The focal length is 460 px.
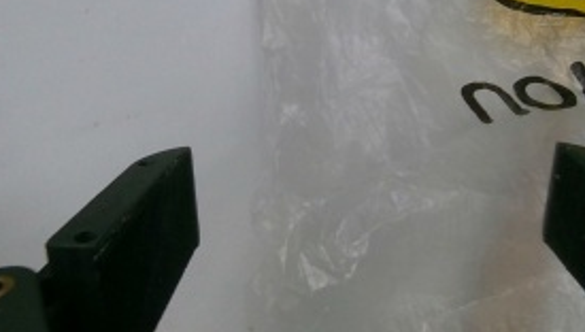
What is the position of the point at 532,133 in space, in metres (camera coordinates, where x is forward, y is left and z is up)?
(0.209, -0.113, 0.015)

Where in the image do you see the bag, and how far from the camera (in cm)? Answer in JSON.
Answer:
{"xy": [469, 154], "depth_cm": 20.4}

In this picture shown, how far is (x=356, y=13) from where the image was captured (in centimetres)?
25.5

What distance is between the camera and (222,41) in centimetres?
24.7

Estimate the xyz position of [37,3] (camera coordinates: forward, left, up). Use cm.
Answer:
(26.8, 14.5, 9.3)

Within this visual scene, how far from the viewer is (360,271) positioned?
0.18 metres

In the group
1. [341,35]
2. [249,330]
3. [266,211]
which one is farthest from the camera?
[341,35]

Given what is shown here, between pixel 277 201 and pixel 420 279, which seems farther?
pixel 277 201

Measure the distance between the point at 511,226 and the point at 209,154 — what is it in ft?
0.43

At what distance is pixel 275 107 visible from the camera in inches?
8.69

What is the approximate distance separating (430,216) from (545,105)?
0.09m

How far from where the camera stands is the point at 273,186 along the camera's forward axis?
197mm

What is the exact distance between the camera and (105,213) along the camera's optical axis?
0.08m

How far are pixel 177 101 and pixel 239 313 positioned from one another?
4.21 inches

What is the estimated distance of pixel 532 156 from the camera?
202 millimetres

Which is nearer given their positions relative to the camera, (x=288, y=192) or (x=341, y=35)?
(x=288, y=192)

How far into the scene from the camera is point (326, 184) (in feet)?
0.65

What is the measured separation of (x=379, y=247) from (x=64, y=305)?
131 millimetres
